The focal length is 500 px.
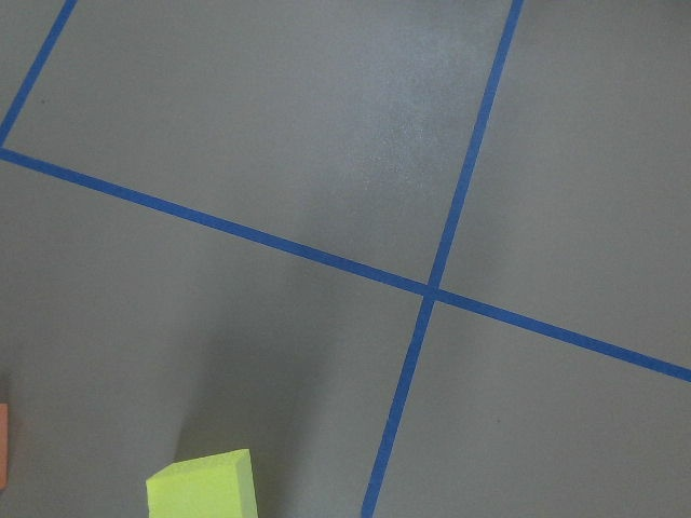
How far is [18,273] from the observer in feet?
1.36

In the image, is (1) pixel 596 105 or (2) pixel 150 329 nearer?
(2) pixel 150 329

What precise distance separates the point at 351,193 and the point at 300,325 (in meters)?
0.12

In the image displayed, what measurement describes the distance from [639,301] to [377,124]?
27.5 cm

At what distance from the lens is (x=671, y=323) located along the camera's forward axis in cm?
42.4

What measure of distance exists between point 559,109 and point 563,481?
1.062 ft

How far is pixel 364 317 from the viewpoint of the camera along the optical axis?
41.6 cm

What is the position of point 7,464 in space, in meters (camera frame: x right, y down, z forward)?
(-0.263, 0.161, 0.384)

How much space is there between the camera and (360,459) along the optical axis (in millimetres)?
394

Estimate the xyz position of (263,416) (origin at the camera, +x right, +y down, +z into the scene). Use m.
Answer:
(-0.065, 0.127, 0.398)

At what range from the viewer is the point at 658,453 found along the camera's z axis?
40.2 centimetres

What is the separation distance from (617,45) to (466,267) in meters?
0.27

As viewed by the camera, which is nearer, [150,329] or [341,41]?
[150,329]

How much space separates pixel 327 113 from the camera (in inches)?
17.80

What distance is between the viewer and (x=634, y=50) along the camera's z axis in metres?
0.48

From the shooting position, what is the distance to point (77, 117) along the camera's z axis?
444mm

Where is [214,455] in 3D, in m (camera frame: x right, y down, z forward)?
(-0.103, 0.155, 0.389)

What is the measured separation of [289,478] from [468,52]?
408 mm

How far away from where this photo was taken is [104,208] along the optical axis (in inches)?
16.84

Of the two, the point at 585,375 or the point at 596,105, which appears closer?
the point at 585,375

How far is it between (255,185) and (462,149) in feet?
0.62
